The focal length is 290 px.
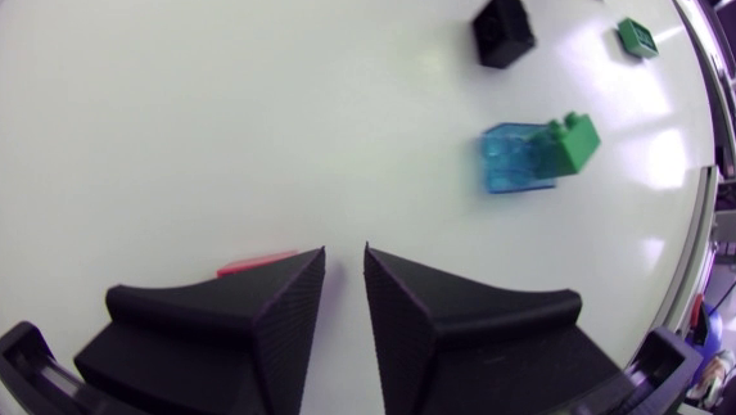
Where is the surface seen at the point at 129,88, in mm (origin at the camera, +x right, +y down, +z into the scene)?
(-131, -62, 110)

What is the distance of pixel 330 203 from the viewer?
0.128 meters

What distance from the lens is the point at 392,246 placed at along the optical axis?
132mm

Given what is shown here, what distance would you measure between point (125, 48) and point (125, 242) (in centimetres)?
11.5

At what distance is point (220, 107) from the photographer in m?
0.119

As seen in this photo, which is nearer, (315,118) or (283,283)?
(283,283)

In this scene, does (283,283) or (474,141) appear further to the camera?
(474,141)

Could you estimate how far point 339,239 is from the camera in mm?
128

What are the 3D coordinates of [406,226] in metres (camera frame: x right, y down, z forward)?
(0.018, 0.009, 0.133)

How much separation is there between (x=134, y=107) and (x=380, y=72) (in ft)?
0.436

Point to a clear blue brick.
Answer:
(518, 158)

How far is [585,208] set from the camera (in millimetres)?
152

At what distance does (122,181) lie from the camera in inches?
4.37

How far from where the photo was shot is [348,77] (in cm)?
12.8

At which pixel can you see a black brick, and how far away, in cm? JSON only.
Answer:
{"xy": [502, 31], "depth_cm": 11.2}

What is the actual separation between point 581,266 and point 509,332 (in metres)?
0.153

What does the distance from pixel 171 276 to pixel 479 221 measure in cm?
15.4

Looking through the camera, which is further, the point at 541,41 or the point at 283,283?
the point at 541,41

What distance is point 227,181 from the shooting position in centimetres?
12.1
